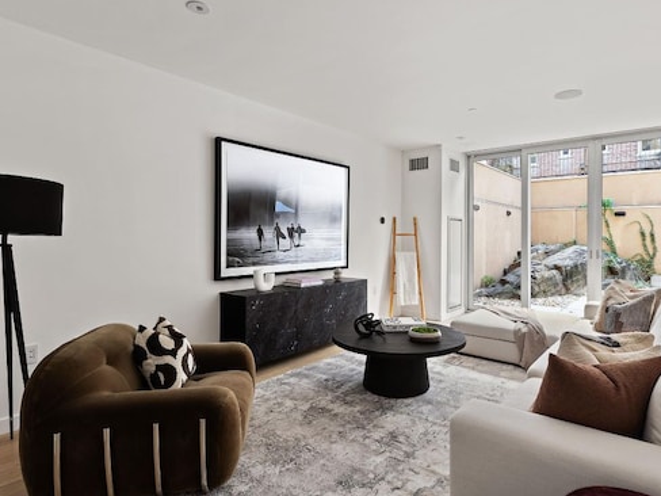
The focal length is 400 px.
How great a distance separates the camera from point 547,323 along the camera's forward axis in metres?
3.81

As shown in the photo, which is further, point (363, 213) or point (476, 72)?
point (363, 213)

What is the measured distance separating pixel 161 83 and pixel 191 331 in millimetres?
2064

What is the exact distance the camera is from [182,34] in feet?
9.00

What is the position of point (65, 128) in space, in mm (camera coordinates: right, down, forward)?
(-1767, -811, 2910)

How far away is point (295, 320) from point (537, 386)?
2.35 m

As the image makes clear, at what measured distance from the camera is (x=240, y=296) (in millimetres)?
3623

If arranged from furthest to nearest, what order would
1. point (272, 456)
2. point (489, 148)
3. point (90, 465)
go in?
point (489, 148)
point (272, 456)
point (90, 465)

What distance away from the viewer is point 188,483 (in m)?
1.96

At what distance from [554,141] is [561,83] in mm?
2262

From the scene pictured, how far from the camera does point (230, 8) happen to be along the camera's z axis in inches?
94.2

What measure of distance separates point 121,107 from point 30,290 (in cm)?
141

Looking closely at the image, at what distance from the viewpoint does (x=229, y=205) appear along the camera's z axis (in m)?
3.85

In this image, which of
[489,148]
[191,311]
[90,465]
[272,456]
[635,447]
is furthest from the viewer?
[489,148]

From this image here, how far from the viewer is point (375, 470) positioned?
211cm

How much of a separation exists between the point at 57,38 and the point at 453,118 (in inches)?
137

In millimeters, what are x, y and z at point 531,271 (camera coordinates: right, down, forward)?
(2899, 340, 5556)

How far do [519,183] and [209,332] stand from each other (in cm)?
456

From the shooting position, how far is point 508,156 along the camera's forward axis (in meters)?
5.74

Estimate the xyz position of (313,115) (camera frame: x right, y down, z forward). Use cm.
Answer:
(-16, -144, 444)

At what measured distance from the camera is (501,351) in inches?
146

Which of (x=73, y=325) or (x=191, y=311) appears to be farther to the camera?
(x=191, y=311)
